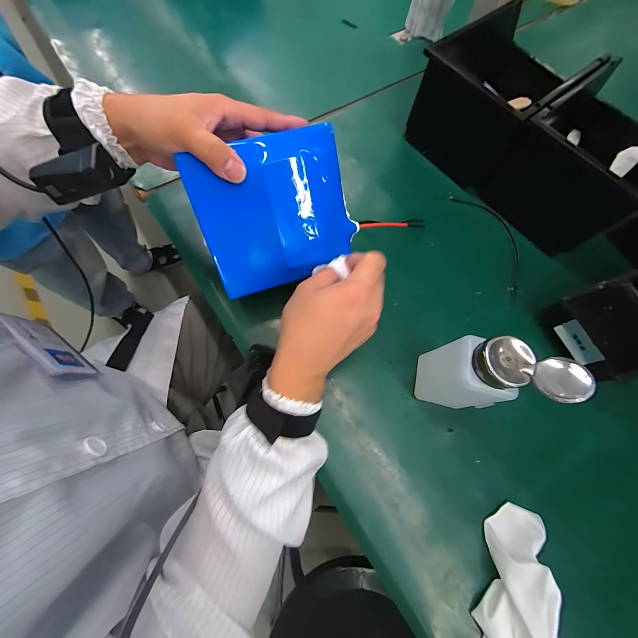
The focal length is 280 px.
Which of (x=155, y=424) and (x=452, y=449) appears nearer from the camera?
(x=452, y=449)

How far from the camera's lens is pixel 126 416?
1.005ft

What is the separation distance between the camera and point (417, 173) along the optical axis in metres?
0.432

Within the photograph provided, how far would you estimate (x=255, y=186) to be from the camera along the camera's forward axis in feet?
0.834

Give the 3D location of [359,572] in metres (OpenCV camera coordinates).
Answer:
(0.069, 0.431, 0.477)

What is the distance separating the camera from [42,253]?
568 mm

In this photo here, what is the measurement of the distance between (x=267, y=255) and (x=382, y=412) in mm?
215

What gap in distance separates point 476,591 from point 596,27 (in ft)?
3.134

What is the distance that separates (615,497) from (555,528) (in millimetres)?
84

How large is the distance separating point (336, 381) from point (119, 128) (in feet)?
1.034

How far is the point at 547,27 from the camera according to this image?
1.786 ft

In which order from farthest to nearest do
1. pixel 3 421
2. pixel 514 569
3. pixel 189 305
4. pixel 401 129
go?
1. pixel 189 305
2. pixel 401 129
3. pixel 514 569
4. pixel 3 421

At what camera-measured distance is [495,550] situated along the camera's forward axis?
0.264 m

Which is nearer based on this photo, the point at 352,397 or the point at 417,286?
the point at 352,397

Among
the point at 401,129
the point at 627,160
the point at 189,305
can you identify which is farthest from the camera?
the point at 189,305

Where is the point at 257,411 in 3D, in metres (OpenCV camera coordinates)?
(-0.051, 0.076, 0.232)

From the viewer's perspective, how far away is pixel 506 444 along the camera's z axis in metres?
0.312

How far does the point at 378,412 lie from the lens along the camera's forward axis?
1.054 ft

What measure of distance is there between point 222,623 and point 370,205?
1.504ft

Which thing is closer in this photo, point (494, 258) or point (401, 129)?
point (494, 258)

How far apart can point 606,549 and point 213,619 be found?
1.216 ft

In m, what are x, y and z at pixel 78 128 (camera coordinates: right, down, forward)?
(-0.203, -0.161, 0.236)

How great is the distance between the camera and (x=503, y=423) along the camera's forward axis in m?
0.318
